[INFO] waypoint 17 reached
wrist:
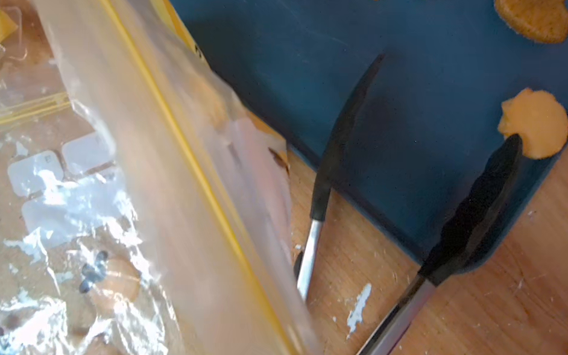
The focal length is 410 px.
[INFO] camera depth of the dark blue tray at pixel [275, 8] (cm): 26.0
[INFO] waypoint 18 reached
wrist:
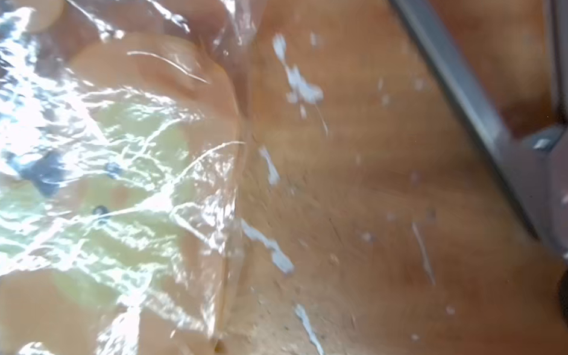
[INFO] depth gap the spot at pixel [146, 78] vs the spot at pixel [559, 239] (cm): 5.8
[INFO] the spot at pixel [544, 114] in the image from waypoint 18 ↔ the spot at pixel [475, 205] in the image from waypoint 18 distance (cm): 3.4
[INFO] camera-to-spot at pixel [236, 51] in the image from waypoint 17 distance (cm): 25.5
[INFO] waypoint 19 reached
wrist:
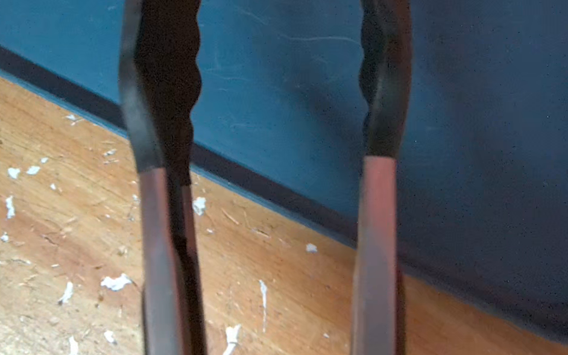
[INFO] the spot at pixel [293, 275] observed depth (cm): 17.3
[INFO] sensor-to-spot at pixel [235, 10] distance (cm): 17.3
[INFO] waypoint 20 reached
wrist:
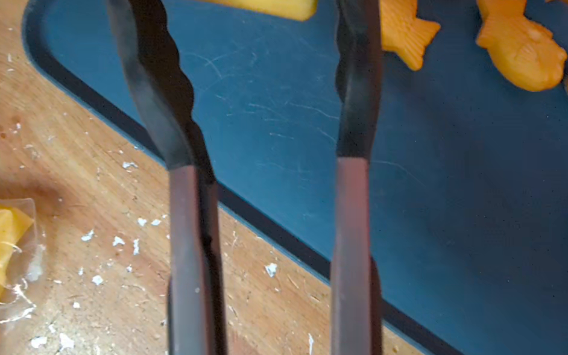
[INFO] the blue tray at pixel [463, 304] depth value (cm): 23.0
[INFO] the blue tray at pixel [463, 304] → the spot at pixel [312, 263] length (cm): 8.7
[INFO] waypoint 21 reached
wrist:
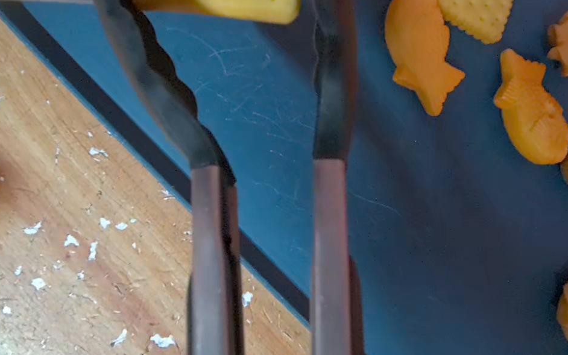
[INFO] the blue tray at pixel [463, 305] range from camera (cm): 23.6
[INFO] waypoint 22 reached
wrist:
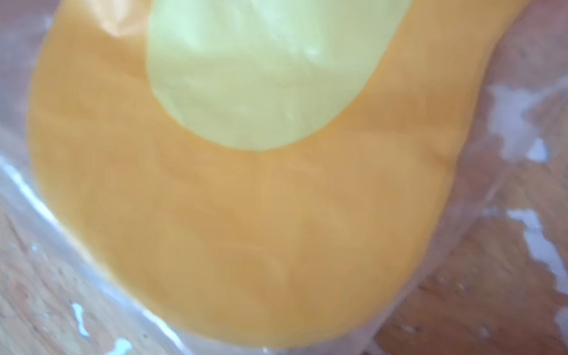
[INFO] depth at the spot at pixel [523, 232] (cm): 8.8
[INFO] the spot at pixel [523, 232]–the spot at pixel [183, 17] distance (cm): 8.5
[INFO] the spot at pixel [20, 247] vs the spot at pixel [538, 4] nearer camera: spot at pixel [538, 4]
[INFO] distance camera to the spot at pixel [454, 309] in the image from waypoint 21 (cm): 23.5
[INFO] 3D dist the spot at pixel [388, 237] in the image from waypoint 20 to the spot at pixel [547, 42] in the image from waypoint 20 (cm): 13.7
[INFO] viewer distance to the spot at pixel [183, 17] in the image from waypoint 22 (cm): 8.7
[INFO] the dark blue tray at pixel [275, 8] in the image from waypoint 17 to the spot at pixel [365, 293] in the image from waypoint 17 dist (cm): 17.8
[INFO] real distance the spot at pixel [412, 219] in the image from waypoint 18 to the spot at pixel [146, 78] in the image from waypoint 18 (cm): 12.0
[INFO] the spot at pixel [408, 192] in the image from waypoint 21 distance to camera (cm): 23.0
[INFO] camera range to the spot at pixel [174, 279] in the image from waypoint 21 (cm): 20.8
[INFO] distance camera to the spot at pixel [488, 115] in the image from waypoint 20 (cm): 24.1
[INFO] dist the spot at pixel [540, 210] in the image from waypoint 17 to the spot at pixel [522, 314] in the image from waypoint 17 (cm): 6.3
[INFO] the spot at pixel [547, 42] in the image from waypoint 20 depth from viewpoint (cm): 22.9
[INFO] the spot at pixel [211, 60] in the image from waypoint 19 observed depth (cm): 17.1
